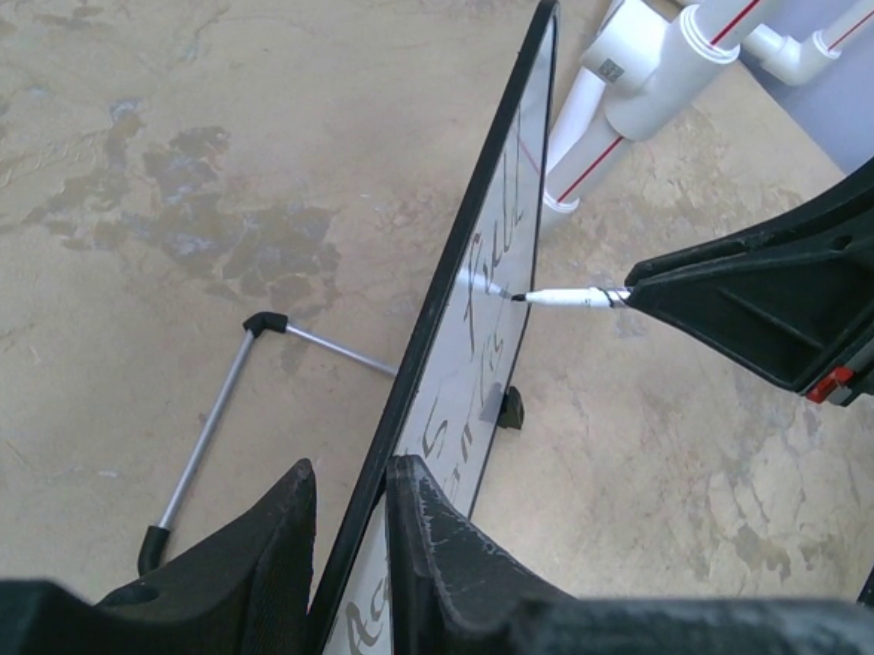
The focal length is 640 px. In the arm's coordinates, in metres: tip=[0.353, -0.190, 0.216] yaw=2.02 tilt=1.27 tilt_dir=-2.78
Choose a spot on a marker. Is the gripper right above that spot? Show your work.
Marker: pixel (601, 297)
Where the gripper would land: (360, 466)
Error right in the picture ≈ 0.133 m
Error up in the picture ≈ 0.109 m
Picture right, in the arm's axes = (cos(yaw), sin(yaw)) = (cos(2.02), sin(2.02)) = (-0.434, 0.901)
Picture up, in the arm's axes = (-sin(yaw), cos(yaw)) = (-0.901, -0.434)
Move = error right × picture right + error up × picture up = 0.133 × (-0.434, 0.901) + 0.109 × (-0.901, -0.434) = (-0.156, 0.073) m
Goal = tip + move = (0.353, -0.190) + (-0.156, 0.073) = (0.197, -0.117) m
Distance to move = √((-0.156)² + 0.073²) = 0.172 m
Lined up (within 0.02 m)? 0.172 ≥ 0.02, so no
